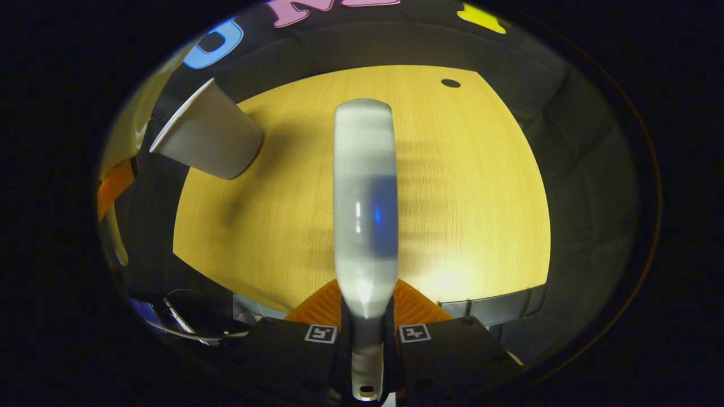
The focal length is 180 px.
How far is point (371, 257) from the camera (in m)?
0.093
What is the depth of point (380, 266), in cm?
9.3
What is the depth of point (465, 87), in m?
0.302
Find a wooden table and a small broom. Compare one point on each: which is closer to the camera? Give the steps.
Wooden table: pixel (480, 198), depth ≈ 25.4 cm
Small broom: pixel (365, 198), depth ≈ 9.3 cm
Compare the depths: 9.3 < 25.4
Closer to the camera: small broom
